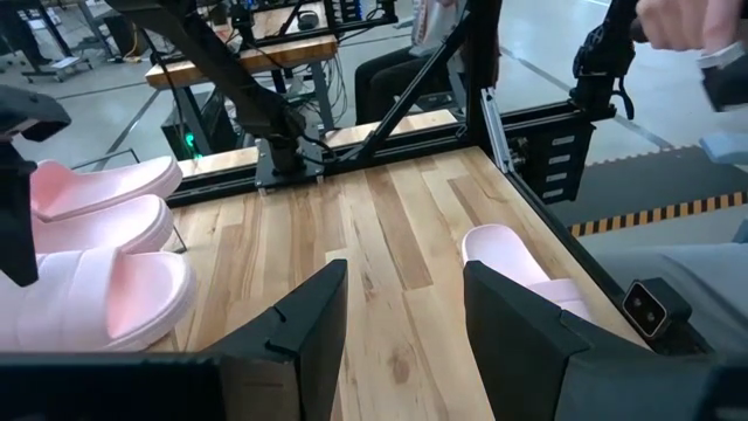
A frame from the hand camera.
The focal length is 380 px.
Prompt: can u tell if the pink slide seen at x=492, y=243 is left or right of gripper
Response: Right.

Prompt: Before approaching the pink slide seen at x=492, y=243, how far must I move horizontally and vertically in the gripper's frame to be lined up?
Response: 138 mm right; 148 mm down.

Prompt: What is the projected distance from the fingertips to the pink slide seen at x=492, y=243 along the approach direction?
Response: 349 mm.

